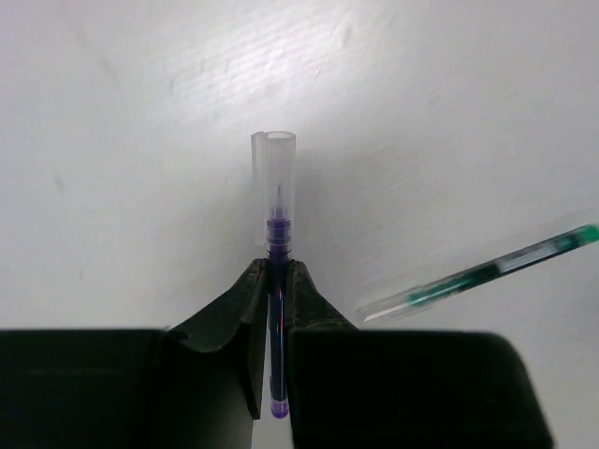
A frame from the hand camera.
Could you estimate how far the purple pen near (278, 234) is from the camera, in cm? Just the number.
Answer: 13.2
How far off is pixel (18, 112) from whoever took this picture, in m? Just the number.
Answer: 0.182
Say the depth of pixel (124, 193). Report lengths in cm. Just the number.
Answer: 19.4
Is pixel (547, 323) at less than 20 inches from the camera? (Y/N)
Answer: Y
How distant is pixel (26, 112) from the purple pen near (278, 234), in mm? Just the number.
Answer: 150
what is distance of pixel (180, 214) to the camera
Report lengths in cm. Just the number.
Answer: 19.8
